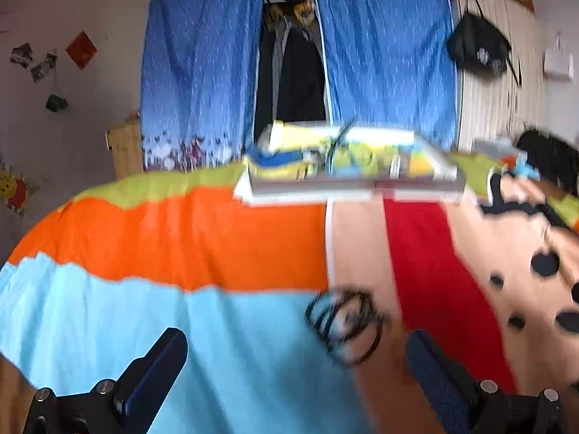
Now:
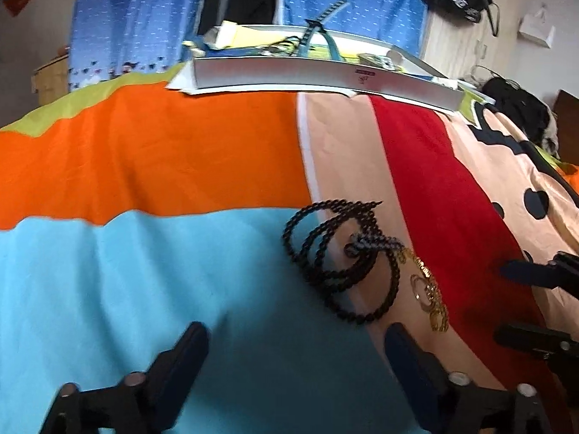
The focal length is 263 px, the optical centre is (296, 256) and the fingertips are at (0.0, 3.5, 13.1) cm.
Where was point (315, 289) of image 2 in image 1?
[321, 345]
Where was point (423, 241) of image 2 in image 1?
[411, 313]
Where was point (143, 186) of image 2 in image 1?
[218, 269]
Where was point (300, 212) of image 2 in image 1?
[319, 295]
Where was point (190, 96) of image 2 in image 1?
[249, 206]
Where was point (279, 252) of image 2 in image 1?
[303, 321]
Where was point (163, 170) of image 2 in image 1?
[231, 260]
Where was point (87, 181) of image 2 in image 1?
[178, 259]
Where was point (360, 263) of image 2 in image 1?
[354, 330]
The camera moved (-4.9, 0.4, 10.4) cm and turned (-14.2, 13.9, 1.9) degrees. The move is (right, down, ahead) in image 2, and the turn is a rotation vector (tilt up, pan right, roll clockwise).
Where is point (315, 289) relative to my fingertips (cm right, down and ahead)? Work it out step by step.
In image 1: (321, 345)
Lens distortion: small
With the camera's turn undone = (321, 345) rotated by (14.2, -13.9, -1.9) degrees = (259, 277)
Shift in x = 259 - 315 = -56 px
Pixels from centre = 259 - 296 = -37 px
Depth = (focal length · move right - pixels from centre · move ahead) / shift = (263 · (-4.9) - (-37) · 10.4) / (-56) = (-1288.7 - (-384.8)) / (-56) = -903.9 / (-56) = 16.1 cm
Right of the camera = (x - centre x) · depth / focal length = (315 - 296) · 16.1 / 263 = 1.2 cm
Down from the camera = (y - centre y) · depth / focal length = (289 - 256) · 16.1 / 263 = 2.0 cm
Offset = (right, down, depth) - fingertips = (1.2, 2.0, 16.1) - (0.0, 3.5, 13.1) = (1.2, -1.5, 3.0) cm
Between the fingers? no
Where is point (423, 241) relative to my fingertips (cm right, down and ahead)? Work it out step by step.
In image 1: (411, 313)
Lens distortion: small
With the camera's turn undone = (411, 313) rotated by (14.2, -13.9, -1.9) degrees = (340, 243)
Shift in x = 340 - 423 = -83 px
Pixels from centre = 340 - 296 = 44 px
Depth = (focal length · move right - pixels from centre · move ahead) / shift = (263 · (-4.9) - 44 · 10.4) / (-83) = (-1288.7 - 457.6) / (-83) = -1746.3 / (-83) = 21.0 cm
Right of the camera ≈ 11.0 cm
Down from the camera ≈ -1.3 cm
Offset = (right, down, depth) - fingertips = (11.0, -1.3, 21.0) - (0.0, 3.5, 13.1) = (11.0, -4.8, 7.9) cm
Between the fingers? no
